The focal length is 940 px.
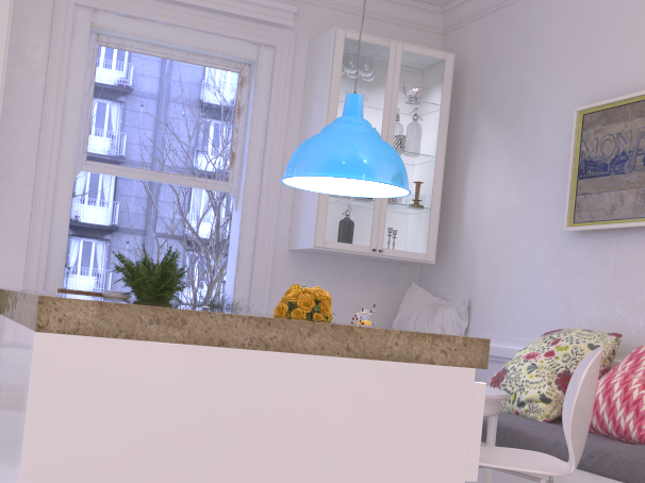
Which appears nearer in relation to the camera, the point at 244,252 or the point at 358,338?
the point at 358,338

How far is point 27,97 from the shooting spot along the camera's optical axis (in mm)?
5268

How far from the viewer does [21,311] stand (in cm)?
131

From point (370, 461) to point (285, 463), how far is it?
13 cm

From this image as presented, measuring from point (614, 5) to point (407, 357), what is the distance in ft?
12.8

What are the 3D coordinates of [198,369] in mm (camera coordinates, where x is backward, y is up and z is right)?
(-1222, -167, -162)

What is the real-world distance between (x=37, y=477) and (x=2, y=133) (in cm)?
440

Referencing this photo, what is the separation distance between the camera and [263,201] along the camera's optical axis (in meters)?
5.80

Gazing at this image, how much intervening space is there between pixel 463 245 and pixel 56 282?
242 centimetres

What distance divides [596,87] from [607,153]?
1.40ft

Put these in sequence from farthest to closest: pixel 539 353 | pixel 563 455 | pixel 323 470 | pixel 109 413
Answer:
pixel 539 353 → pixel 563 455 → pixel 323 470 → pixel 109 413

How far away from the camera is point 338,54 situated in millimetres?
5600

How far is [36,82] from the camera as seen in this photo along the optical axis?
17.4ft

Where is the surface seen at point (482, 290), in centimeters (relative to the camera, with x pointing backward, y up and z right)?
(-552, -29, 93)

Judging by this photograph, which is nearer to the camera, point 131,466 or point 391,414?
point 131,466

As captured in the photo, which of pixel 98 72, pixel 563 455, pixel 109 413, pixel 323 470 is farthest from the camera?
pixel 98 72

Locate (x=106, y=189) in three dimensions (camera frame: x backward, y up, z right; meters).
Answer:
(-8.74, 0.48, -2.00)

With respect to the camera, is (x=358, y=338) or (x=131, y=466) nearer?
(x=131, y=466)

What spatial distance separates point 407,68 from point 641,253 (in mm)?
2029

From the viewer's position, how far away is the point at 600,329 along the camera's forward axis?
179 inches

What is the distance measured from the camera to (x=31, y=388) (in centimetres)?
114

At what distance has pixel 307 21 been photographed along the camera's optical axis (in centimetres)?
596

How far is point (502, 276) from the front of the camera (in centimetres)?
535
